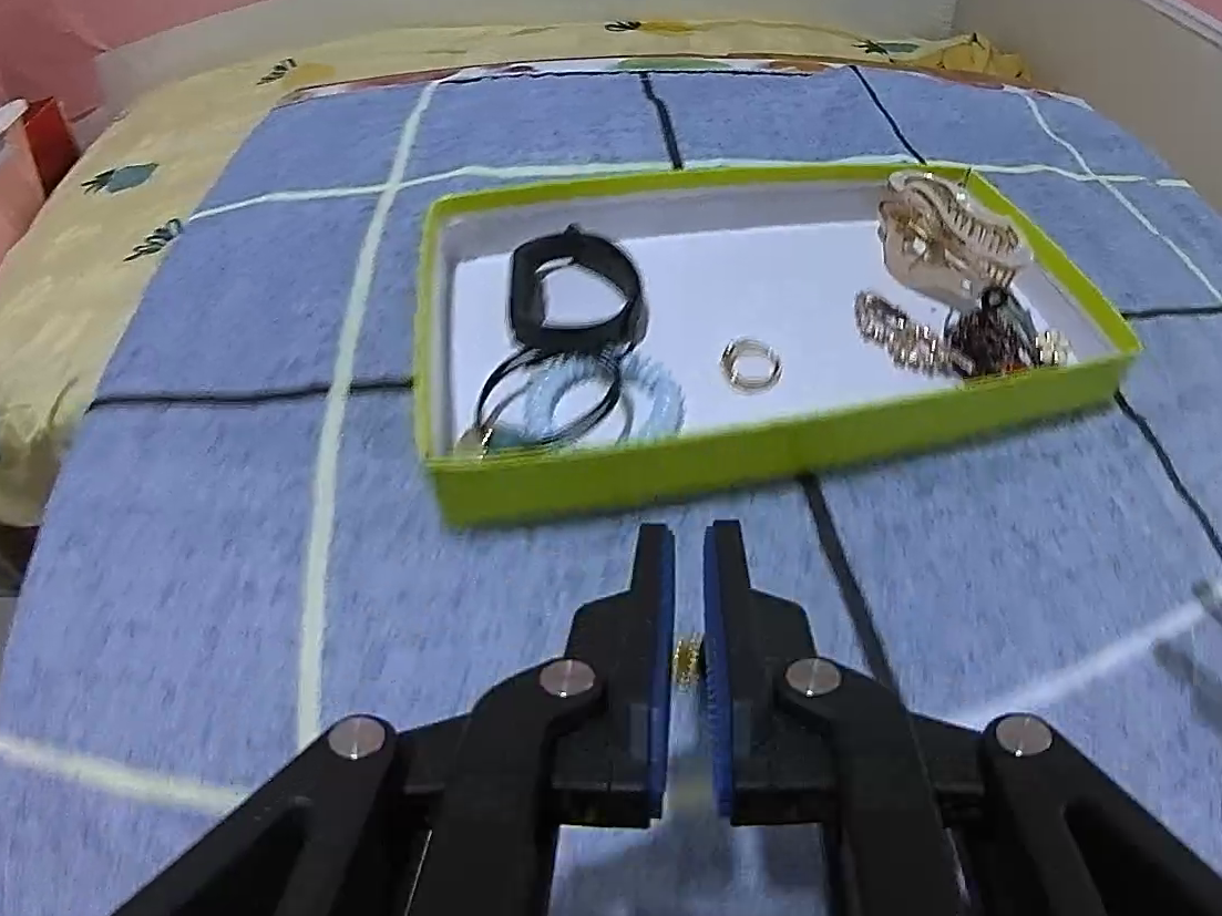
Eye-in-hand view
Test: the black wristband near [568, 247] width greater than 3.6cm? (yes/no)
Yes
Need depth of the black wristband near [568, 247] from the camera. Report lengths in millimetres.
288mm
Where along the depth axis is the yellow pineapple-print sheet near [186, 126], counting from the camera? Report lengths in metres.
0.990m
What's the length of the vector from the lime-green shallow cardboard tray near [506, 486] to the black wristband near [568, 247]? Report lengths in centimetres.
13.1cm
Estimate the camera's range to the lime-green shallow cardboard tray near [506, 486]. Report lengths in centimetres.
18.9cm
